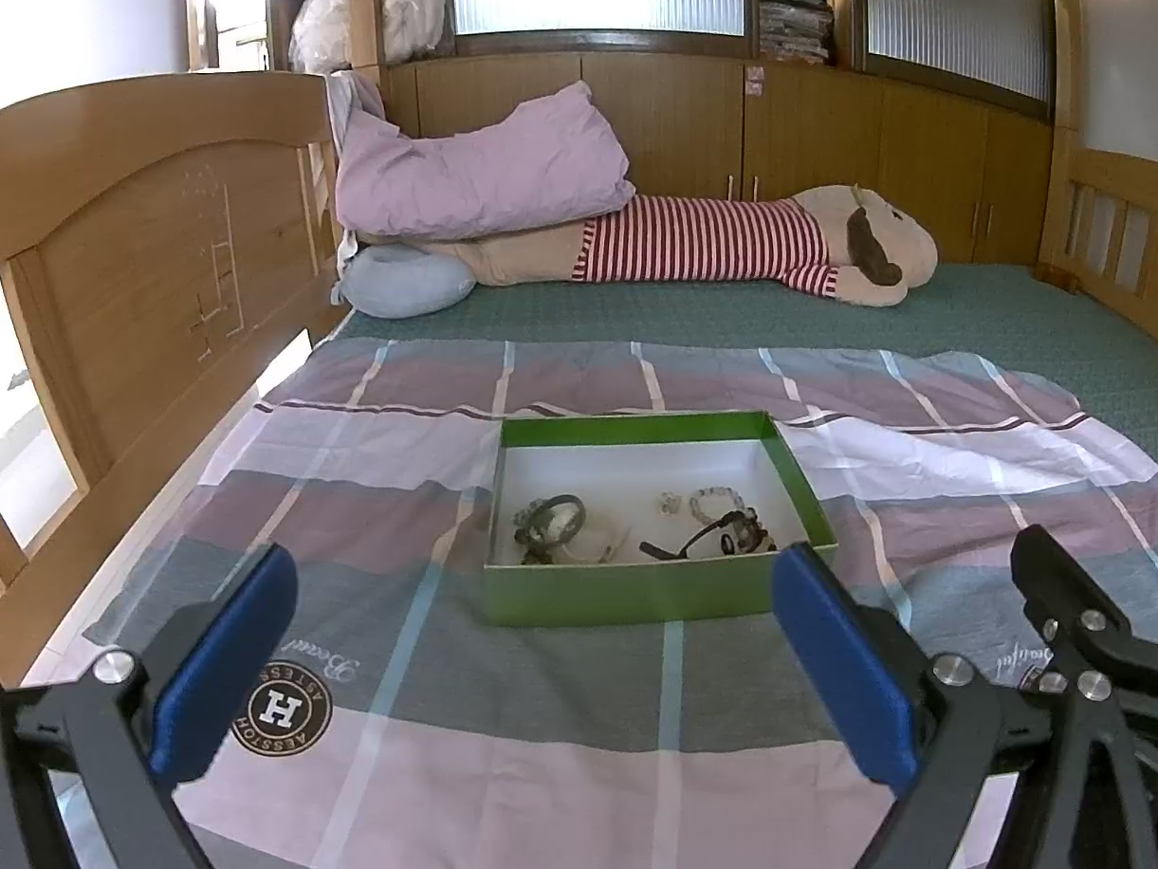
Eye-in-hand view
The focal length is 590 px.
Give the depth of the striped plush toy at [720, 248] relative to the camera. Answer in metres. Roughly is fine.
1.10 m
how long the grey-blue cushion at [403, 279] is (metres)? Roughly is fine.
0.24 m
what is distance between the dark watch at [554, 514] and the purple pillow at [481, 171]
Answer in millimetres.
706 mm
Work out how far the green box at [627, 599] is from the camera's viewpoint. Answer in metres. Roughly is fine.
0.41 m
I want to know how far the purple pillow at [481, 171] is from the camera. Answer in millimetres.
998 mm
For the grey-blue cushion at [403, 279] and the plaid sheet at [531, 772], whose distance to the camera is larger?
the grey-blue cushion
